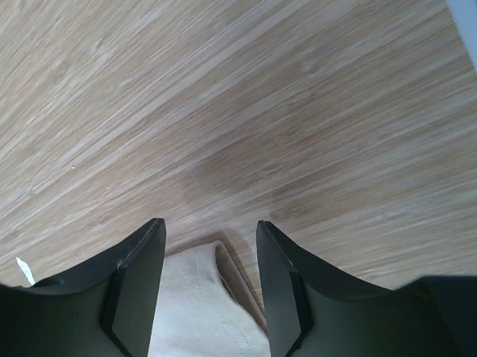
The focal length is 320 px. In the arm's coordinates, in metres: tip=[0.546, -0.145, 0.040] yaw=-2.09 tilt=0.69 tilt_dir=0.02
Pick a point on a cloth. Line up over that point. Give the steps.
Cloth: pixel (208, 342)
Spot straight below the gripper: (223, 212)
Error right in the image ≈ -0.009 m
Error up in the image ≈ -0.088 m
Image right, in the arm's axes = (cos(yaw), sin(yaw)) = (cos(-2.09), sin(-2.09)) = (-0.496, -0.868)
Image up, in the arm's axes = (-sin(yaw), cos(yaw)) = (0.868, -0.496)
Move = error right × image right + error up × image up = -0.009 × (-0.496, -0.868) + (-0.088) × (0.868, -0.496) = (-0.072, 0.051) m
New position = tip + move = (0.546, -0.145) + (-0.072, 0.051) = (0.474, -0.094) m
Distance to move = √((-0.072)² + 0.051²) = 0.088 m
Lined up before the move (within 0.02 m)? 0.088 ≥ 0.02, so no
